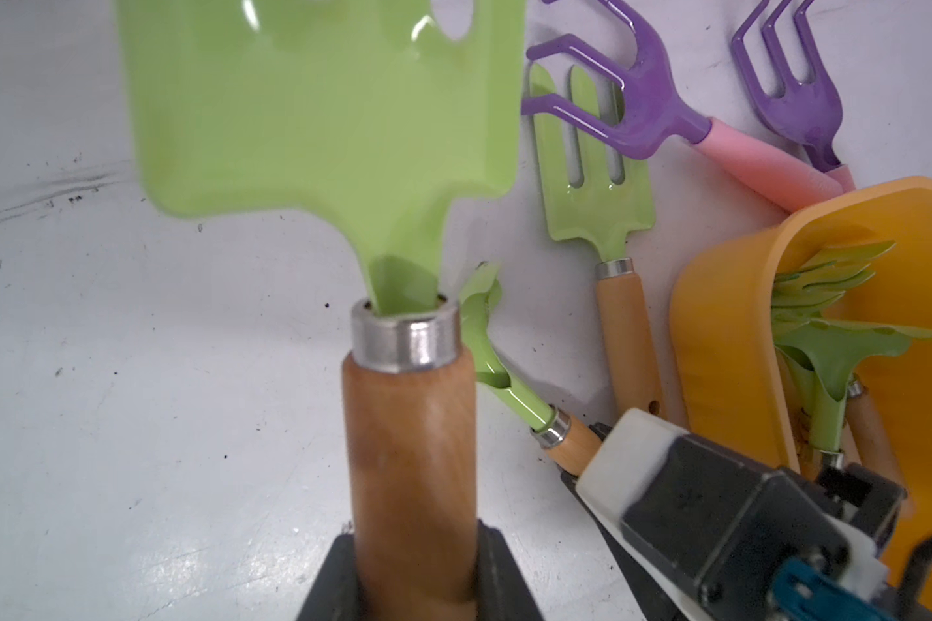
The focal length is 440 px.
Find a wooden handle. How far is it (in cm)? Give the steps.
Pixel: (413, 411)
Opposite edges: (353, 525), (476, 517)
Span in the image = √((476 - 353)² + (525 - 517)²) = 123 px
Actual span ≈ 2.0 cm
Depth = focal length · actual span / span in the image = 440 · 2.0 / 123 = 7.2 cm
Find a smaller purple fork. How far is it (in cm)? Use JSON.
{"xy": [801, 115], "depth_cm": 27.8}
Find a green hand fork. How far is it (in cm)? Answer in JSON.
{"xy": [600, 210], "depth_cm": 23.6}
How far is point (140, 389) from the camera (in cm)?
18.2
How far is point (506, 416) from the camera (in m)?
0.23
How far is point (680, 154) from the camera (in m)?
0.26
